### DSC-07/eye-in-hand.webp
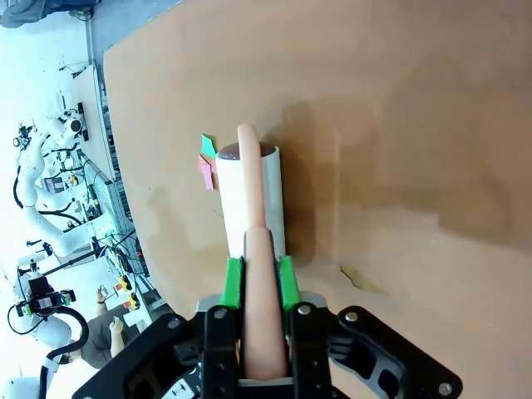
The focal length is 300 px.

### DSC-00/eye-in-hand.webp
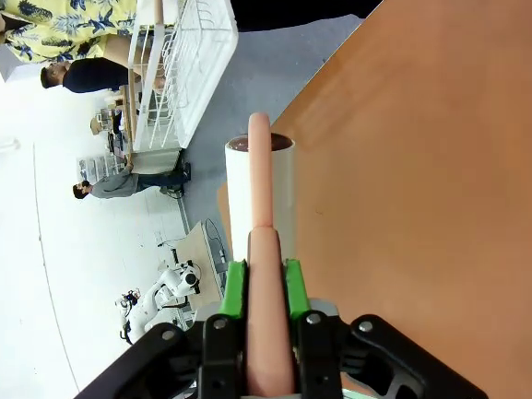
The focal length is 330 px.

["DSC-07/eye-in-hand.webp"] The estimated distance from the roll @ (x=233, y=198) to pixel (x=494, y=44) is 174 mm.
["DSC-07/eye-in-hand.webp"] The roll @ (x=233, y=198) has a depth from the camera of 200 mm.
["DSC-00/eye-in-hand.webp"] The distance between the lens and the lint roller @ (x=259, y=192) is 185 mm.
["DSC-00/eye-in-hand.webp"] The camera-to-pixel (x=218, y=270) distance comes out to 1891 mm.
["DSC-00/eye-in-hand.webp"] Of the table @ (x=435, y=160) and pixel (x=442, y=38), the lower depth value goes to pixel (x=442, y=38).
